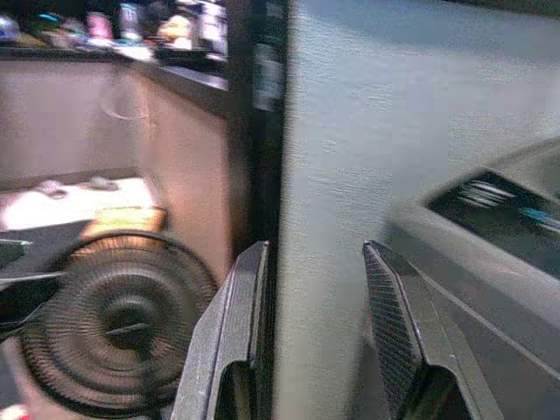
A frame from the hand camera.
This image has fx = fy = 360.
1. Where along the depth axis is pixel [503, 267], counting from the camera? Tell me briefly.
The depth of pixel [503, 267] is 27.4 centimeters.
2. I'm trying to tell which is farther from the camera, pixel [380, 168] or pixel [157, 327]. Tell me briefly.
Between pixel [380, 168] and pixel [157, 327], the object deeper in the scene is pixel [157, 327].
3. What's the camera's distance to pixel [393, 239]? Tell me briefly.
Seen from the camera, pixel [393, 239] lies at a depth of 39.7 centimeters.
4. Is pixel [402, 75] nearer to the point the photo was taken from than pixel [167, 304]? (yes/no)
Yes
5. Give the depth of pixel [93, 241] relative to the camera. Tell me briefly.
The distance from the camera to pixel [93, 241] is 53.6 centimeters.
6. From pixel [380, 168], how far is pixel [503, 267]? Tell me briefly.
The actual distance between pixel [380, 168] and pixel [503, 267] is close to 19.1 centimeters.
